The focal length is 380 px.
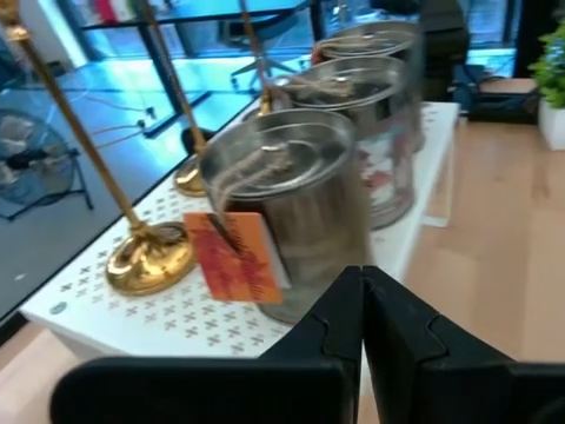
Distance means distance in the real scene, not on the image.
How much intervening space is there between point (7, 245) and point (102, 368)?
9.005ft

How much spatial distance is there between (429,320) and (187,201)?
0.925 ft

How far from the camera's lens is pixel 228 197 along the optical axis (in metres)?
0.156

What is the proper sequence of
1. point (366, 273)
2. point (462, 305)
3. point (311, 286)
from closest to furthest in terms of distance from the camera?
point (366, 273) < point (311, 286) < point (462, 305)

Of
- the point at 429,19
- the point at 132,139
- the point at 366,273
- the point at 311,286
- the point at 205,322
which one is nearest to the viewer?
the point at 366,273

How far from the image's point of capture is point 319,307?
7.7cm

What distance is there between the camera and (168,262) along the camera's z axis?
261 millimetres

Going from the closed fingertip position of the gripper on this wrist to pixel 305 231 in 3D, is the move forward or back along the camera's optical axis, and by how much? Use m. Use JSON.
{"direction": "forward", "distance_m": 0.056}

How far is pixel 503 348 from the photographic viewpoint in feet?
1.052

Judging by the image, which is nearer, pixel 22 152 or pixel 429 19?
pixel 429 19

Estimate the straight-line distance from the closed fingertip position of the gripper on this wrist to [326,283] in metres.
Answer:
0.079

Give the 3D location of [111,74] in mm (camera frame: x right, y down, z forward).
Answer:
(-1852, -1496, 4372)

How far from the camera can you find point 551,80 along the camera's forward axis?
459 millimetres

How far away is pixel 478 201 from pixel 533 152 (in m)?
0.142

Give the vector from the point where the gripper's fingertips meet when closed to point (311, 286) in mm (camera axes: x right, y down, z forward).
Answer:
(-8, 16, 76)

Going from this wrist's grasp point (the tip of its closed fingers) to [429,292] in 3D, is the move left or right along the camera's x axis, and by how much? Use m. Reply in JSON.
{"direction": "right", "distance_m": 0.131}

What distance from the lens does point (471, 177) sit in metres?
0.503

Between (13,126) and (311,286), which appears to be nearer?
(311,286)

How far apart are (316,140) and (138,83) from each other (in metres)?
4.306

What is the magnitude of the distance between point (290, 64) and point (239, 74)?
0.495 metres

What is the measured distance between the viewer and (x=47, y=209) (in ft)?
8.329

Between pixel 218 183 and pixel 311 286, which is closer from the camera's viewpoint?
pixel 218 183

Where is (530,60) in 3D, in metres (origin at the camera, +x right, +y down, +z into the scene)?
(0.564, -0.346, 0.810)

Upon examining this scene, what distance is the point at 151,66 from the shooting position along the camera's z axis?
162.39 inches

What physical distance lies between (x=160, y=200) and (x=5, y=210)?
2.856 meters

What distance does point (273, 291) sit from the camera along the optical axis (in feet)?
0.573

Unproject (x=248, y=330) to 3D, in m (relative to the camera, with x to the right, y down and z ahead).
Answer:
(-0.018, 0.066, 0.215)
